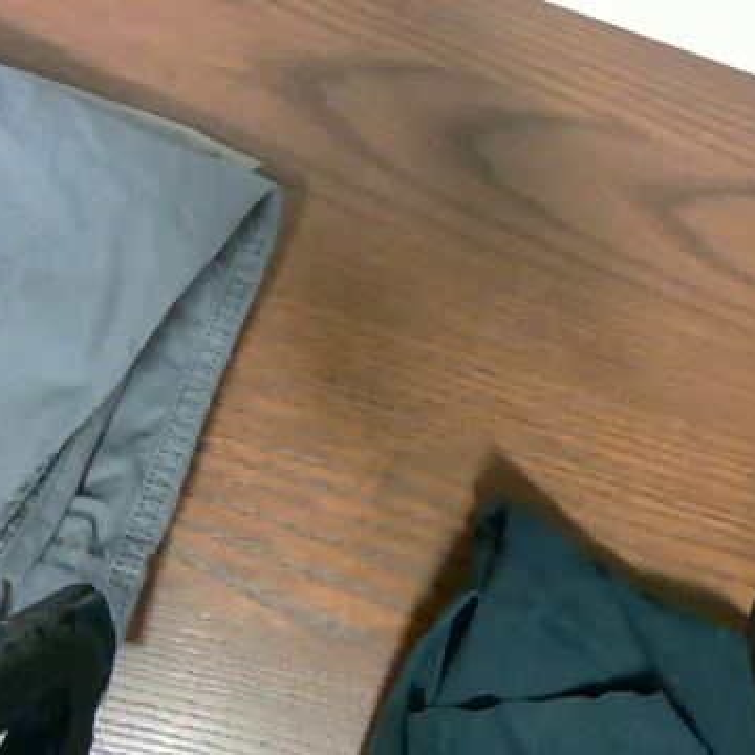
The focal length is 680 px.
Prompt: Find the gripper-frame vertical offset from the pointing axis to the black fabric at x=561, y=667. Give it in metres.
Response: down 0.175

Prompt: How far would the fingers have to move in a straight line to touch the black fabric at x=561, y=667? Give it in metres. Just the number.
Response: 0.233

